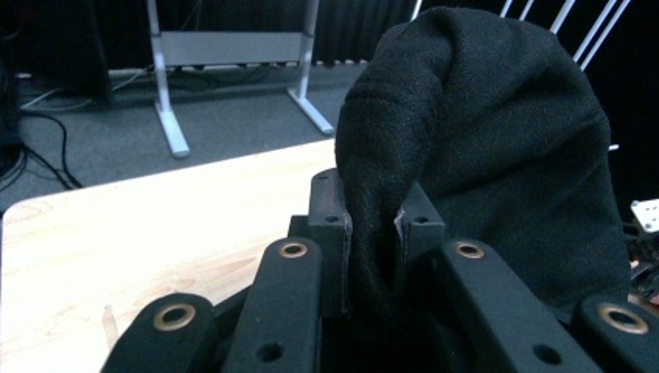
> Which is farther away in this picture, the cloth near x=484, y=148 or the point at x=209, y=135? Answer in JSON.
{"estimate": "point at x=209, y=135"}
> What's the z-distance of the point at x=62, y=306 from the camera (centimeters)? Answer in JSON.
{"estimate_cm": 32.8}
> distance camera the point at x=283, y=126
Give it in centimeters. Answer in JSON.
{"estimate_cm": 179.0}
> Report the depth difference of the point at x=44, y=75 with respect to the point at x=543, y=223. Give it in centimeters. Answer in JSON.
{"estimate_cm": 145.0}
